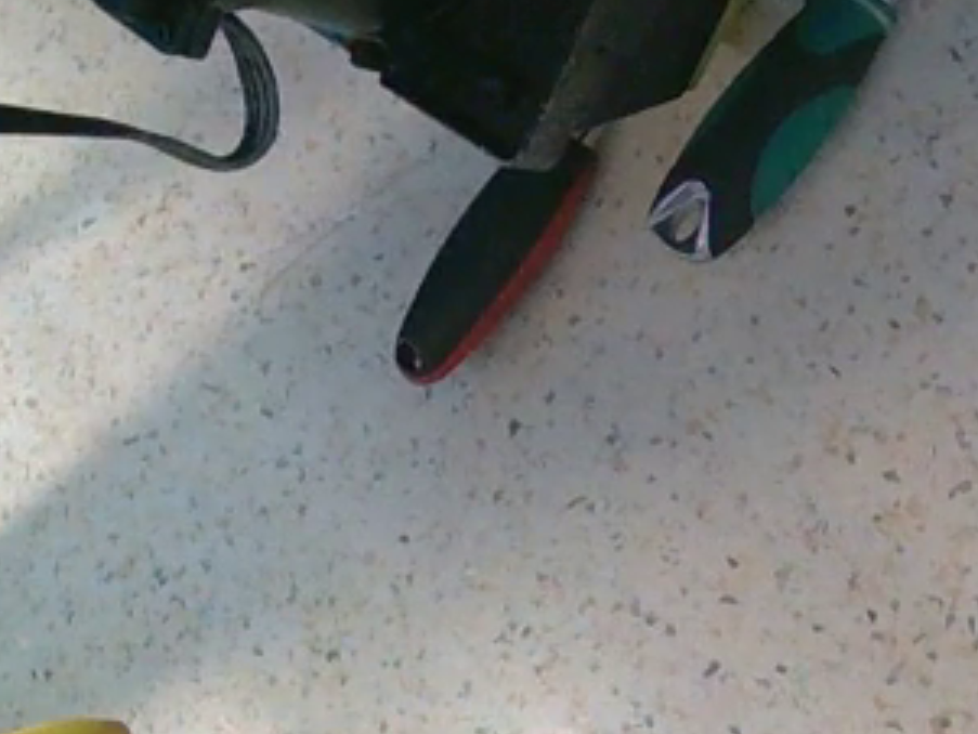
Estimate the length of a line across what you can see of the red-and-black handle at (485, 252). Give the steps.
Real span ≈ 2.4 cm
Edge pixels: (451, 228), (531, 285)
Span in the image = sqrt((531 - 451)^2 + (285 - 228)^2) = 98 px
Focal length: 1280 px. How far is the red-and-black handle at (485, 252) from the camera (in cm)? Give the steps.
Depth = focal length * real span / span in the image = 1280 * 2.4 / 98 = 31.3 cm
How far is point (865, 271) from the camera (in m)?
0.257
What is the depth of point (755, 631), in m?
0.253
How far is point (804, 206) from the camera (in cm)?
26.7
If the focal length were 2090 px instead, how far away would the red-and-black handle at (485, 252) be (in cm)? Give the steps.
Depth = focal length * real span / span in the image = 2090 * 2.4 / 98 = 51.2 cm
